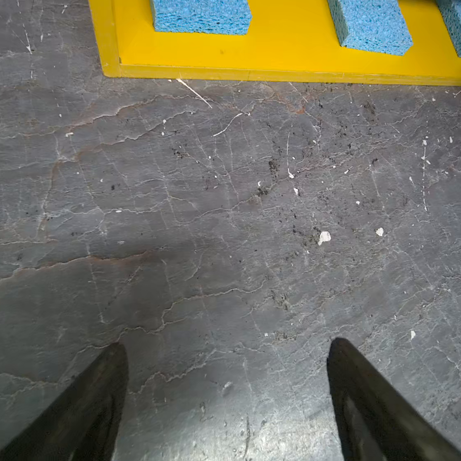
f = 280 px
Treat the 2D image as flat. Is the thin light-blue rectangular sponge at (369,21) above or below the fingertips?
Above.
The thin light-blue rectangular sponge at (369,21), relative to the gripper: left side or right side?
Right.
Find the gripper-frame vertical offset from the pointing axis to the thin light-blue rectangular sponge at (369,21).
Up 11.4 centimeters.
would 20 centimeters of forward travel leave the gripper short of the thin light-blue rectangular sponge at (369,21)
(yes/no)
Yes.
